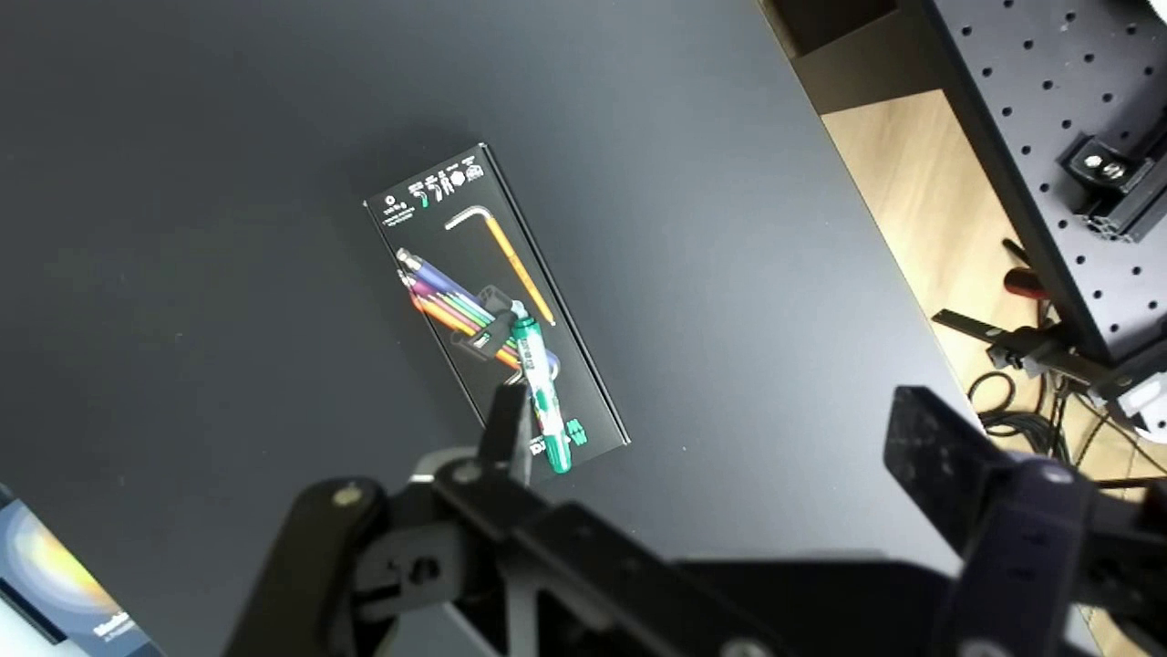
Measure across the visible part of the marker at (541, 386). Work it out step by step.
Actual size ≈ 13.1 cm
Opposite edges: (517, 301), (565, 471)
Size in the image = √((565 - 517)² + (471 - 301)²) = 177 px
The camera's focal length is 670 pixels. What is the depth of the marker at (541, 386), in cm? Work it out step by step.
Depth = focal length · actual size / size in the image = 670 · 13.1 / 177 = 49.6 cm
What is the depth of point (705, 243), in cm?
50.5
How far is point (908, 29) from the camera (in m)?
0.480
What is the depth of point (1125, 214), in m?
0.456
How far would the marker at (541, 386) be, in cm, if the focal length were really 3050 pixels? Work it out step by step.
Depth = focal length · actual size / size in the image = 3050 · 13.1 / 177 = 225.7 cm
